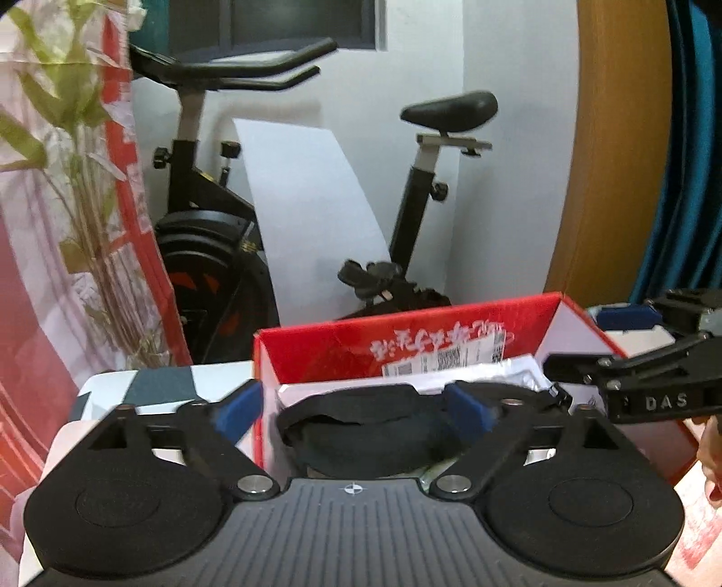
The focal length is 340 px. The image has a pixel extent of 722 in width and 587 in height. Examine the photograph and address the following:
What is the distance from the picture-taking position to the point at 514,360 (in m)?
0.314

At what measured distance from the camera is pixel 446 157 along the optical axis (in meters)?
1.041

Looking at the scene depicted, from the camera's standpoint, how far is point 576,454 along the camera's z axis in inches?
2.38

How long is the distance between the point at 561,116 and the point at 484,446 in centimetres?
76.2

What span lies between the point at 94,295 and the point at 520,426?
551 mm

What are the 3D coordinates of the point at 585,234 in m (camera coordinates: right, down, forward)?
(0.480, -0.147, 0.573)

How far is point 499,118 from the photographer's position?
2.545 feet

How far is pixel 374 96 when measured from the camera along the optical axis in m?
0.898

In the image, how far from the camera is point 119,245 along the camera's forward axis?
0.479m

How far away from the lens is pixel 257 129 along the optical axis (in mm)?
706

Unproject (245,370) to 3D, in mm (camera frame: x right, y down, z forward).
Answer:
(-136, 82, 403)

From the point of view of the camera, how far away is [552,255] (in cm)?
67.5

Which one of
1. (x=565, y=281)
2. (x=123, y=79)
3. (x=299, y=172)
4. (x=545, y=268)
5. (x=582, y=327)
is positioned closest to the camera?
(x=582, y=327)

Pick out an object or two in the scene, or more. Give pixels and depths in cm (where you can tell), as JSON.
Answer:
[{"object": "red cardboard box", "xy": [325, 357], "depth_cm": 27.7}, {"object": "white plastic packet", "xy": [510, 375]}, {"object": "leaning white board", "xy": [316, 217], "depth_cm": 77.8}, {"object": "exercise bike", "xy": [208, 217], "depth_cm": 72.6}]

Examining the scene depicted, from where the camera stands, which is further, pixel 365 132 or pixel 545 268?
pixel 365 132

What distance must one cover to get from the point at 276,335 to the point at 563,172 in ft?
2.231

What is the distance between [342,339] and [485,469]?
21.3cm
